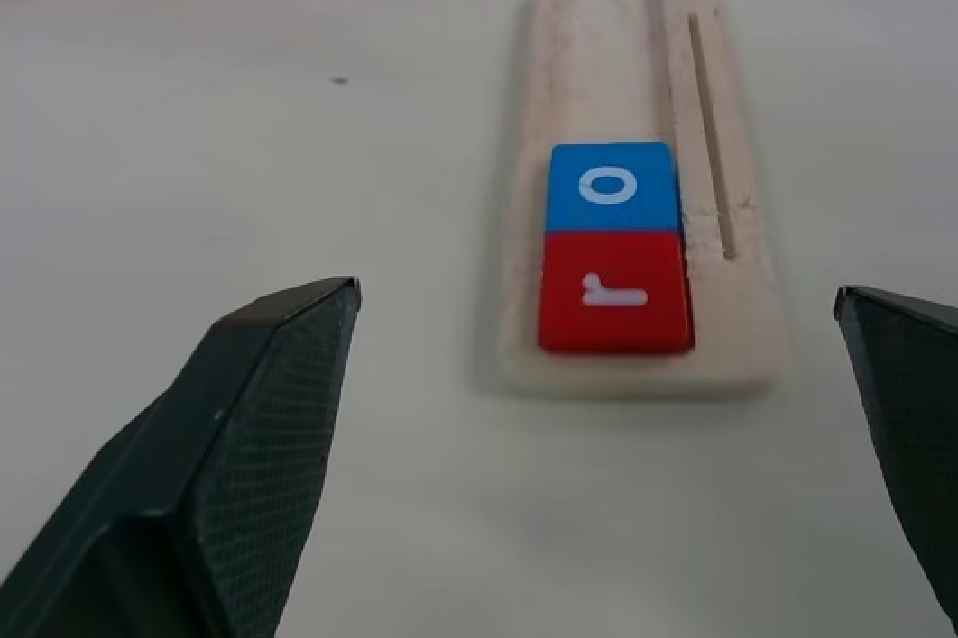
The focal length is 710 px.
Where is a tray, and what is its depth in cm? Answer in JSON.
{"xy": [630, 42], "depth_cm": 22.8}
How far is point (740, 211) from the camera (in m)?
0.172
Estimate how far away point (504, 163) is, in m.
0.198
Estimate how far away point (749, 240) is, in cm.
16.5
